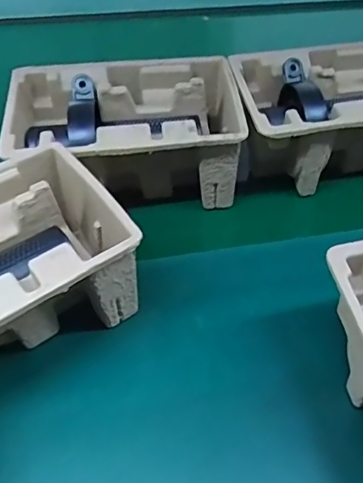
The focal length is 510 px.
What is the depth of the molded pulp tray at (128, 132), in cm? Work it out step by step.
Edge pixels: (7, 93), (247, 137)
Physical size: about 25.7 cm
Size in the image = sqrt((247 - 7)^2 + (137 - 93)^2) = 244 px
Depth = focal length * physical size / size in the image = 510 * 25.7 / 244 = 53.7 cm
